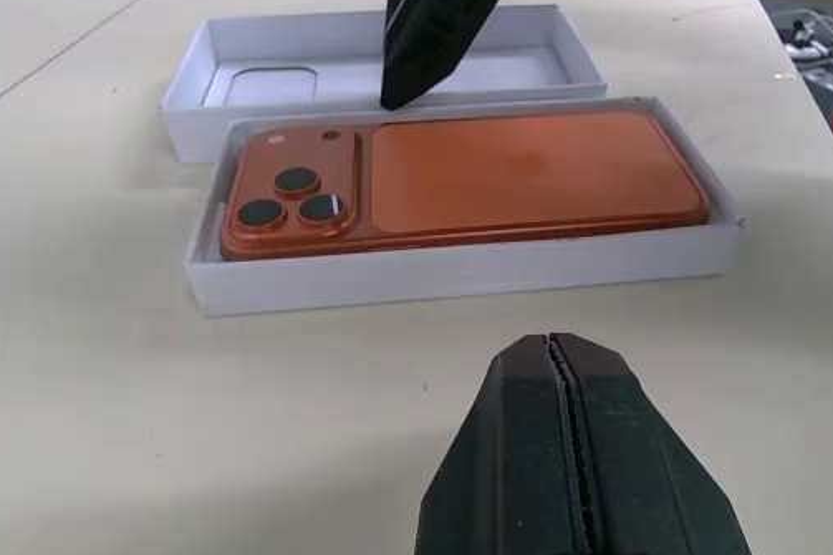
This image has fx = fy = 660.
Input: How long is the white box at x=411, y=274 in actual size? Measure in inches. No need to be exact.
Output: I'd say 7 inches.
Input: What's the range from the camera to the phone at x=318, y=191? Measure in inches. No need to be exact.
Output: Looks like 8 inches.
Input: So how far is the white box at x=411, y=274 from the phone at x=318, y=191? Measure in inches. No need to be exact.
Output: Just about 2 inches.
